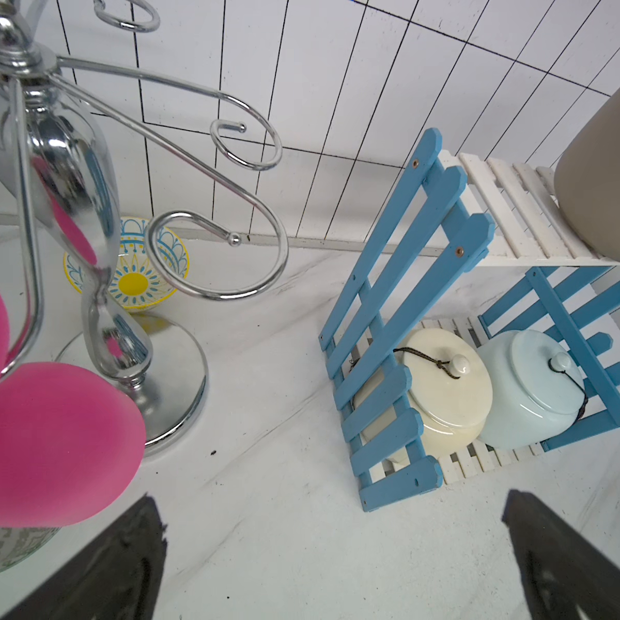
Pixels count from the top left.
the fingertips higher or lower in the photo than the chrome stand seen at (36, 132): Lower
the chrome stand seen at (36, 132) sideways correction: Left 12.1 cm
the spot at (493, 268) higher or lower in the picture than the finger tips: Higher
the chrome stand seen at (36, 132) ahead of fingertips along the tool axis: 9.8 cm
